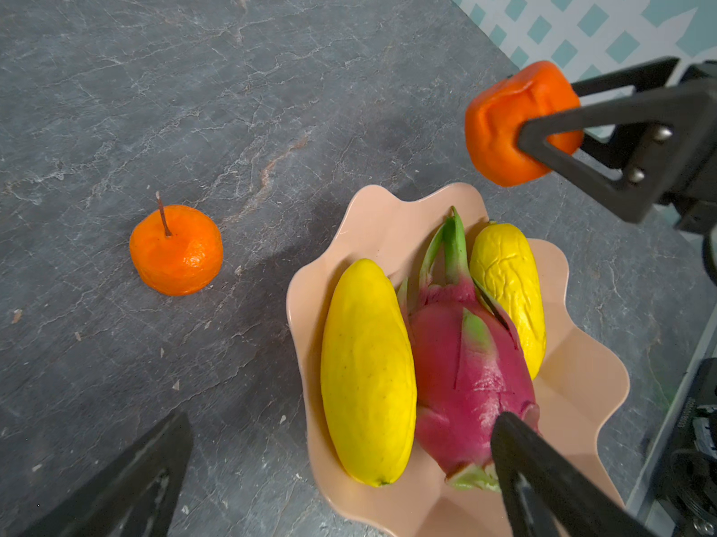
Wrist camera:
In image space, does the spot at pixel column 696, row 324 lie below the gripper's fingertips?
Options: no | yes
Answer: no
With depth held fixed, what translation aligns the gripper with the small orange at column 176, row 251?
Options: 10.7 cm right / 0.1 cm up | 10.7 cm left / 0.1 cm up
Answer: 10.7 cm left / 0.1 cm up
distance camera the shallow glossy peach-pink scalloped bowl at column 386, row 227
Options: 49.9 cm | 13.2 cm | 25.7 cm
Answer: 25.7 cm
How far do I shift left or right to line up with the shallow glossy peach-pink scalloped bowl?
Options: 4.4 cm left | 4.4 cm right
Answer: 4.4 cm right
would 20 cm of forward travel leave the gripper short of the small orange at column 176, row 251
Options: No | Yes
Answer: No
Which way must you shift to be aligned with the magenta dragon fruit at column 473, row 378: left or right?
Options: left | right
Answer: right
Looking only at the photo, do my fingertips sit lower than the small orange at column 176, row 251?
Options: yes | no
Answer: yes
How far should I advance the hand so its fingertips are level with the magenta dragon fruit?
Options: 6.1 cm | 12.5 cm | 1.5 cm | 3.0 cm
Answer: 6.1 cm
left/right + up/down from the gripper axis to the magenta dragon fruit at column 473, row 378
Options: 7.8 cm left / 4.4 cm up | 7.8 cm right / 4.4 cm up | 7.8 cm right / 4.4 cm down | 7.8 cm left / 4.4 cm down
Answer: 7.8 cm right / 4.4 cm down
